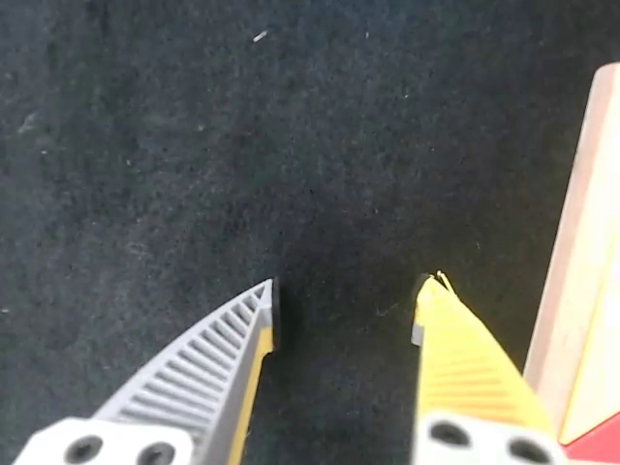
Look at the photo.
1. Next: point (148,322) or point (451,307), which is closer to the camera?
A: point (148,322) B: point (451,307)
B: point (451,307)
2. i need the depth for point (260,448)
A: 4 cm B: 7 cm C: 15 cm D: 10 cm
C: 15 cm
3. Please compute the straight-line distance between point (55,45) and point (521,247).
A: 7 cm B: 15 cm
B: 15 cm
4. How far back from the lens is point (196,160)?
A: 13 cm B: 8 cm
A: 13 cm
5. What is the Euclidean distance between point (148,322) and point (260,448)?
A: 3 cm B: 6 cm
B: 6 cm
